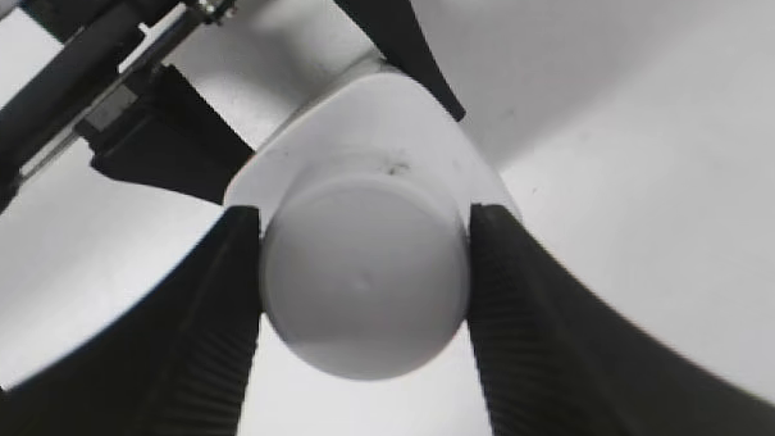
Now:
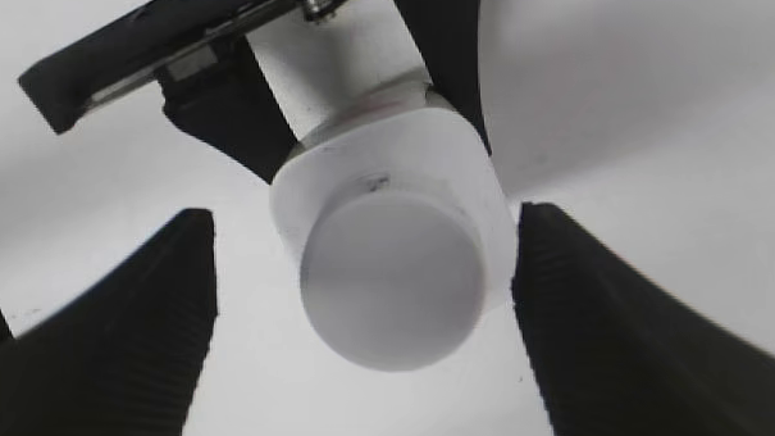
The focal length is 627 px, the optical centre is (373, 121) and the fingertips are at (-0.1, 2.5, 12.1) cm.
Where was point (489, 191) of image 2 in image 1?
[459, 151]
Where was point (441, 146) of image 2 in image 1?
[387, 117]
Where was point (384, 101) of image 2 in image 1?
[332, 85]
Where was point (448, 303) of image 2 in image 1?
[424, 296]
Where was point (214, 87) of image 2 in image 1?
[134, 125]
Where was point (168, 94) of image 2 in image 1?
[96, 147]
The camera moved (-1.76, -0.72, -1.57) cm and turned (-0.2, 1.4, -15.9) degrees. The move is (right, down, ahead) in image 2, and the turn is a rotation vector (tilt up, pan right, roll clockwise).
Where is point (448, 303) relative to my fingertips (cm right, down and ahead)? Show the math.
Same point in image 1: (424, 296)
Lens distortion: small
Corrected for the turn = (424, 296) rotated by (0.2, -1.4, 15.9) degrees = (359, 299)
Shift in x = 359 - 448 = -89 px
Pixels from centre = 359 - 373 = -14 px
Depth = (focal length * move right - pixels from centre * move ahead) / shift = (627 * (-1.76) - (-14) * (-1.57)) / (-89) = (-1103.52 - 21.98) / (-89) = -1125.5 / (-89) = 12.6 cm
Right of the camera = (x - centre x) * depth / focal length = (448 - 373) * 12.6 / 627 = 1.5 cm
Down from the camera = (y - centre y) * depth / focal length = (303 - 121) * 12.6 / 627 = 3.7 cm
From the fingertips = (right, down, depth) - fingertips = (1.5, 3.7, 12.6) - (-0.1, 2.5, 12.1) = (1.6, 1.2, 0.5) cm
Would the fingertips close on that exact spot? maybe
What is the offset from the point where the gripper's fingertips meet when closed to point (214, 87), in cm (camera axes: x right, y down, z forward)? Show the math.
Same point in image 1: (134, 125)
Lens distortion: small
Corrected for the turn = (134, 125) rotated by (0.2, -1.4, 15.9) degrees = (125, 54)
Shift in x = 125 - 214 = -89 px
Pixels from centre = 125 - 373 = -248 px
Depth = (focal length * move right - pixels from centre * move ahead) / shift = (627 * (-1.76) - (-248) * (-1.57)) / (-89) = (-1103.52 - 389.36) / (-89) = -1492.88 / (-89) = 16.8 cm
Right of the camera = (x - centre x) * depth / focal length = (214 - 373) * 16.8 / 627 = -4.3 cm
Down from the camera = (y - centre y) * depth / focal length = (87 - 121) * 16.8 / 627 = -0.9 cm
From the fingertips = (right, down, depth) - fingertips = (-4.3, -0.9, 16.8) - (-0.1, 2.5, 12.1) = (-4.2, -3.4, 4.7) cm
Would the fingertips close on that exact spot? no
